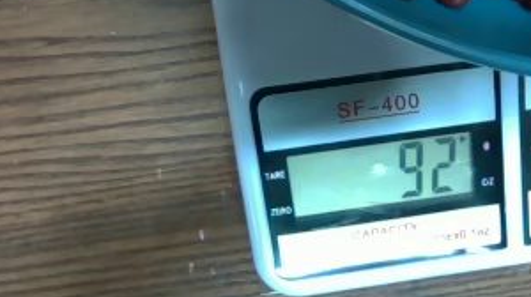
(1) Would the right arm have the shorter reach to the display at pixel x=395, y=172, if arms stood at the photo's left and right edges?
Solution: yes
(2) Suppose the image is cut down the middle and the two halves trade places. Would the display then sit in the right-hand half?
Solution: no
